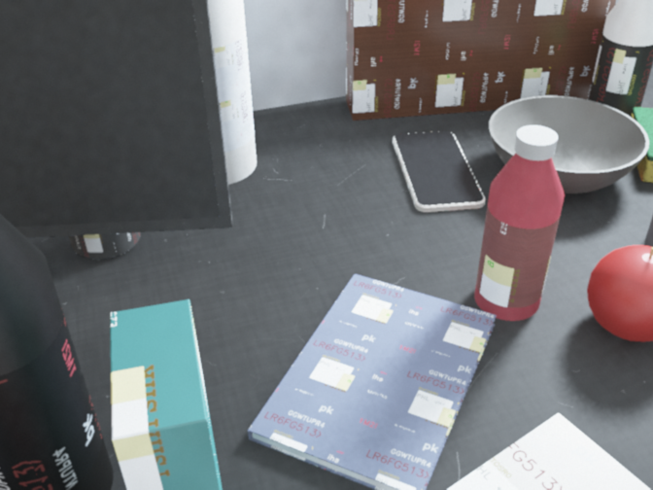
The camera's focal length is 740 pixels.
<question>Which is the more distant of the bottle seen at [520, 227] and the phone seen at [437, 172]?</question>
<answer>the phone</answer>
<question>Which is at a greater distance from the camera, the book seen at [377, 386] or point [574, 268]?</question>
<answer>point [574, 268]</answer>
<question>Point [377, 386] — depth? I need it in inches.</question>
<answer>~22.1 inches</answer>
